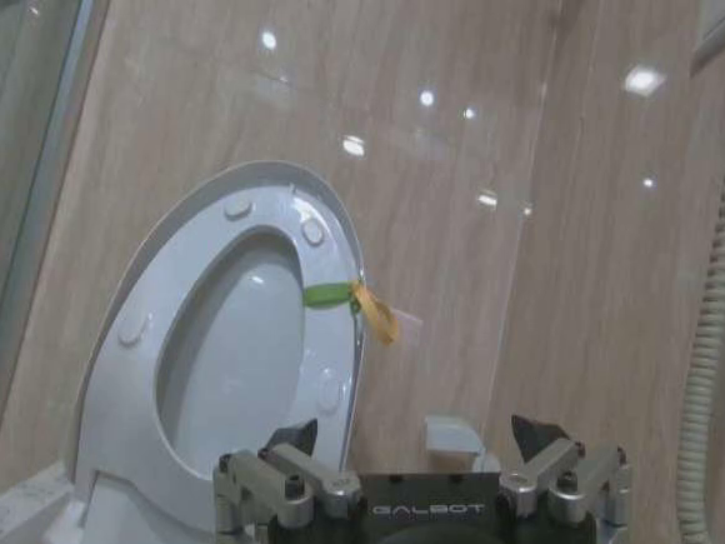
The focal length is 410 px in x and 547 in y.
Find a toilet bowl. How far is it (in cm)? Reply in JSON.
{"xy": [213, 357], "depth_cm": 65.3}
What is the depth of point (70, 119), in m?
0.93
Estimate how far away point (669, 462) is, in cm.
38.6
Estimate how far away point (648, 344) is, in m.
0.45
